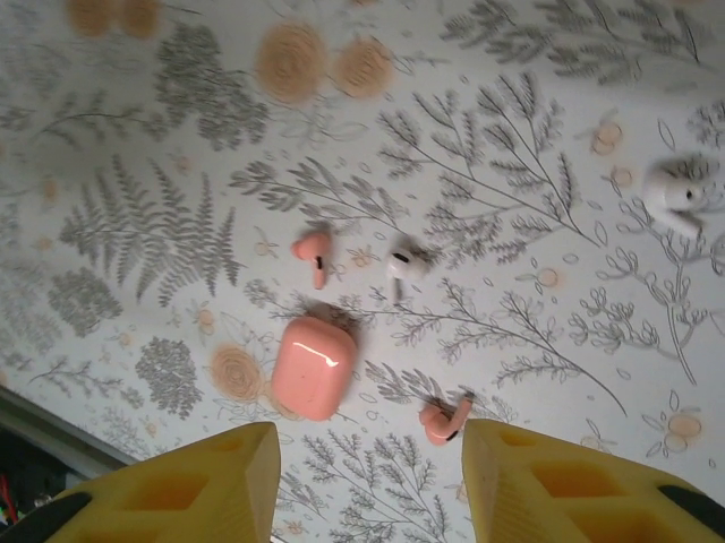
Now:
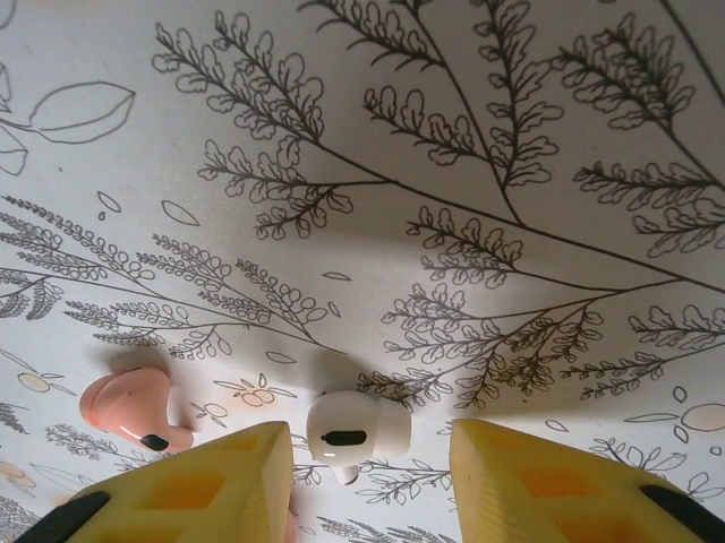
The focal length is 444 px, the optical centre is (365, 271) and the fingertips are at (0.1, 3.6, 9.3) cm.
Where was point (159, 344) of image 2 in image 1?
[331, 226]
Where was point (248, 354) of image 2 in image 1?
[367, 234]
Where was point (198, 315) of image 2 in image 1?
[354, 212]
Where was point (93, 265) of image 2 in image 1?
[323, 186]
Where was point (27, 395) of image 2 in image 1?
[252, 257]
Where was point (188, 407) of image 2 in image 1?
[328, 267]
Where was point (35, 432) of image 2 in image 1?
[240, 285]
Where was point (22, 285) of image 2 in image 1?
[289, 194]
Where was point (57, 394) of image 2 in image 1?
[268, 257]
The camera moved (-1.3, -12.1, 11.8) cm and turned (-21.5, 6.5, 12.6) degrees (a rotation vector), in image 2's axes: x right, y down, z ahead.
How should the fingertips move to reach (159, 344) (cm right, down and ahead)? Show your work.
Same point in image 1: (331, 226)
Lens distortion: small
Corrected for the turn = (331, 226) rotated by (21.5, -6.5, -12.6) degrees = (242, 57)
Parallax in y = 57 − 344 = -287 px
Pixels from centre = 57 − 271 = -214 px
Depth = (focal length × move down − pixels from centre × move ahead) / parallax = (444 × (-12.1) − (-214) × 11.8) / (-287) = (-5372.4 − (-2525.2)) / (-287) = -2847.2 / (-287) = 9.9 cm
Right of the camera = (x − centre x) × depth / focal length = (159 − 365) × 9.9 / 444 = -4.6 cm
Down from the camera = (y − centre y) × depth / focal length = (344 − 271) × 9.9 / 444 = 1.6 cm
From the fingertips = (right, down, depth) − fingertips = (-4.6, 1.6, 9.9) − (0.1, 3.6, 9.3) = (-4.7, -2.0, 0.6) cm
Would the fingertips close on that exact spot? maybe
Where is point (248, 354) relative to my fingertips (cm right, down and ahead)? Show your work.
Same point in image 1: (367, 234)
Lens distortion: small
Corrected for the turn = (367, 234) rotated by (21.5, -6.5, -12.6) degrees = (285, 59)
Parallax in y = 59 − 354 = -295 px
Pixels from centre = 59 − 271 = -212 px
Depth = (focal length × move down − pixels from centre × move ahead) / parallax = (444 × (-12.1) − (-212) × 11.8) / (-295) = (-5372.4 − (-2501.6)) / (-295) = -2870.8 / (-295) = 9.7 cm
Right of the camera = (x − centre x) × depth / focal length = (248 − 365) × 9.7 / 444 = -2.6 cm
Down from the camera = (y − centre y) × depth / focal length = (354 − 271) × 9.7 / 444 = 1.8 cm
From the fingertips = (right, down, depth) − fingertips = (-2.6, 1.8, 9.7) − (0.1, 3.6, 9.3) = (-2.7, -1.8, 0.4) cm
Would the fingertips close on that exact spot? maybe
